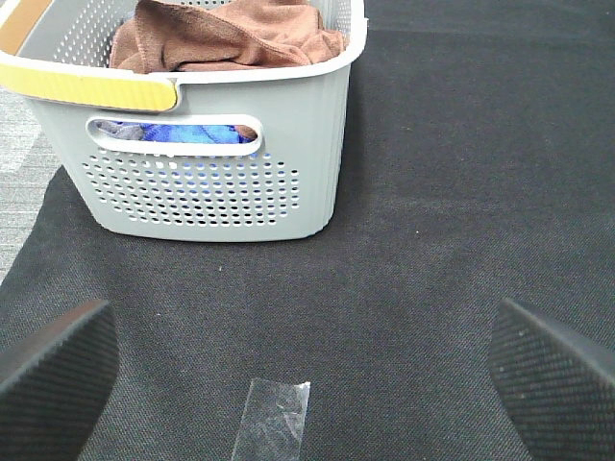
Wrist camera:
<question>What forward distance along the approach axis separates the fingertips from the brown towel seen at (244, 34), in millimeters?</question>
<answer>395 mm.</answer>
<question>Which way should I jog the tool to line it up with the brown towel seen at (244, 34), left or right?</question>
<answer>Left.</answer>
